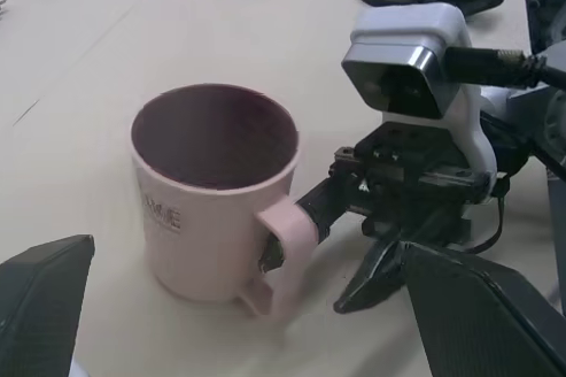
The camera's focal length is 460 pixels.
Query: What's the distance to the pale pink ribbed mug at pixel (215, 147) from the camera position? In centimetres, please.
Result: 24.5 centimetres
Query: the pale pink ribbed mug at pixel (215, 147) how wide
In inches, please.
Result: 2.9 inches
